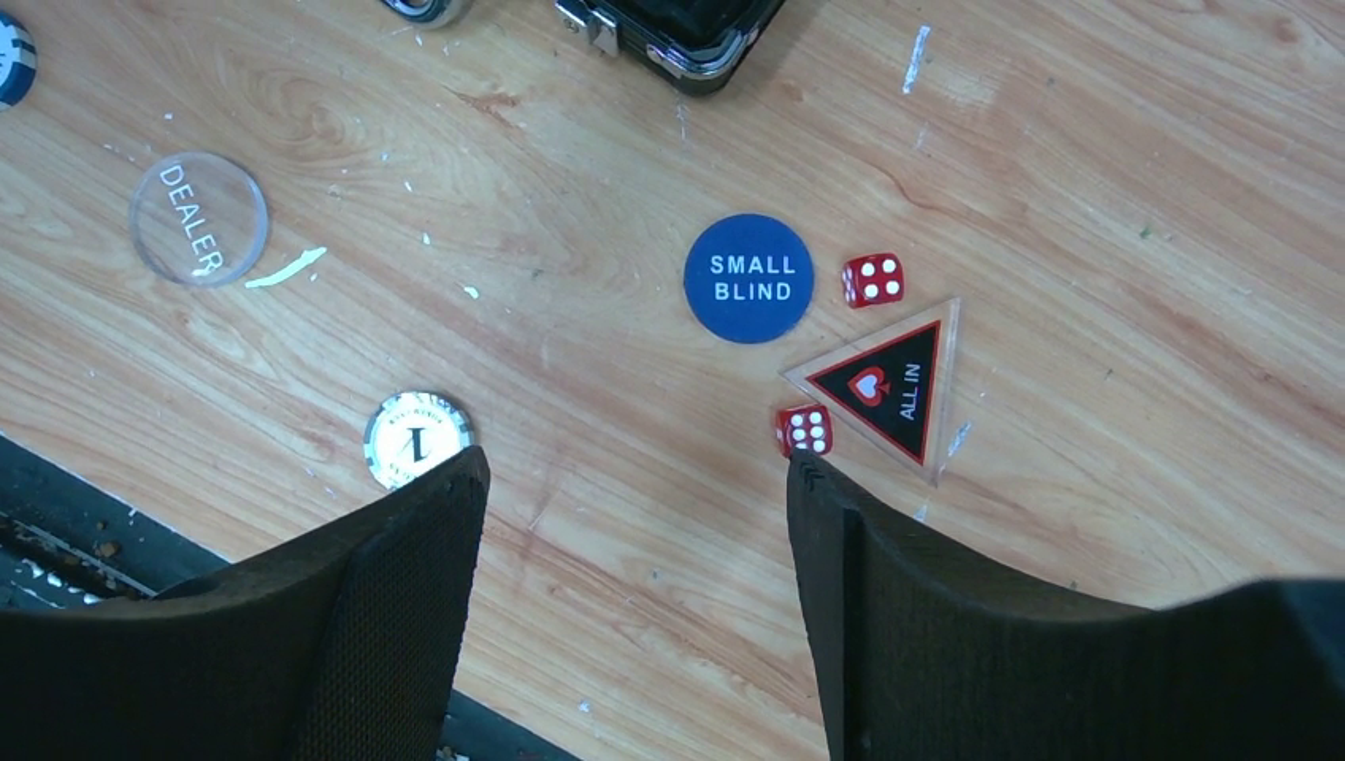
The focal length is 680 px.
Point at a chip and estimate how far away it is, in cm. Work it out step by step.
Location: (417, 432)
Edge pixels: (365, 459), (456, 407)
Size in pixels = √((456 − 365)² + (459 − 407)²) = 105 px
Real size ≈ 3.9 cm
Distance = focal length × real size ÷ size in pixels = 680 × 3.9 ÷ 105 = 25.3 cm
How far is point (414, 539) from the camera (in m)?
0.103
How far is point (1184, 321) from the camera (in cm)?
25.4
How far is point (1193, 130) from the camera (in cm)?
25.2
